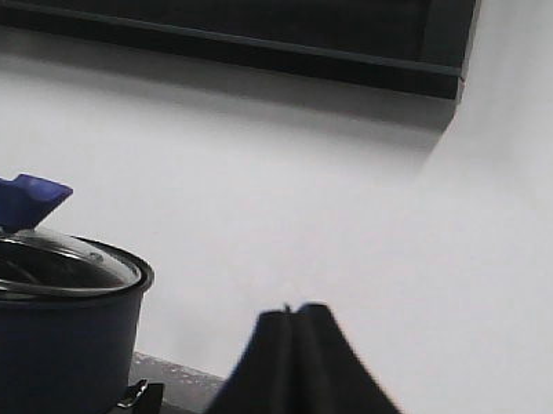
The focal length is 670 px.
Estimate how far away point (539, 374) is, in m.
0.585
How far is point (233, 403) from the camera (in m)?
0.078
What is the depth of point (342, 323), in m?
0.639
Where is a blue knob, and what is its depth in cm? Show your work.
Pixel: (19, 202)
Endpoints: (12, 232), (22, 174)
Apparent size = √((22 − 12)² + (232 − 174)²) = 59 px
Real size ≈ 3.7 cm
Depth = focal length × real size / apparent size = 670 × 3.7 / 59 = 42.0 cm
